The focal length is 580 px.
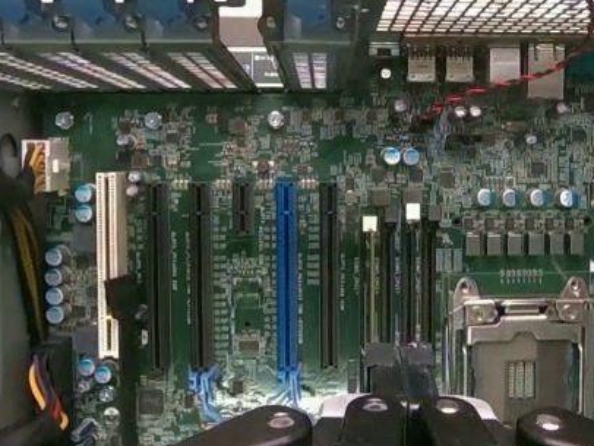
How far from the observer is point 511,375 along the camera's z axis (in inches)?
11.09

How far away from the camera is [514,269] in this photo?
27.9 cm

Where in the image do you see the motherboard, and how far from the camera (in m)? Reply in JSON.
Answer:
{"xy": [329, 161], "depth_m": 0.279}

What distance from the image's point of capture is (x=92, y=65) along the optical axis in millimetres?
210

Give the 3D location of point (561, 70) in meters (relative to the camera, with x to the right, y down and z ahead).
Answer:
(0.117, -0.067, 0.241)

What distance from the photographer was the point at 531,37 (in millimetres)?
234

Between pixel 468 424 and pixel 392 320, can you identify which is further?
pixel 392 320

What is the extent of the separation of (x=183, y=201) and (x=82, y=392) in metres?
0.105

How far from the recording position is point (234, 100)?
0.279 m

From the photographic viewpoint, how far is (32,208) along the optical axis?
276 mm

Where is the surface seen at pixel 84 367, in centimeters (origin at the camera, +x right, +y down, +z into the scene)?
(-9.9, 6.7, 28.6)

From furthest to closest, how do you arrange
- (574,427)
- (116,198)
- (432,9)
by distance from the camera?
(116,198), (432,9), (574,427)

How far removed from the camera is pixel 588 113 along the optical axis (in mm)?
270

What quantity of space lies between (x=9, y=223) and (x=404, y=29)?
192 millimetres

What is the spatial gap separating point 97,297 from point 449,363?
0.174 meters

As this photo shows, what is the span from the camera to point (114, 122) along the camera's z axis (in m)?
0.282

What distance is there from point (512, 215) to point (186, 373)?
0.583 ft

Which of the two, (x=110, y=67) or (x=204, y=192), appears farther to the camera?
(x=204, y=192)

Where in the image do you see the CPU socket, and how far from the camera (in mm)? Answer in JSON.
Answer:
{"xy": [518, 344], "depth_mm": 279}
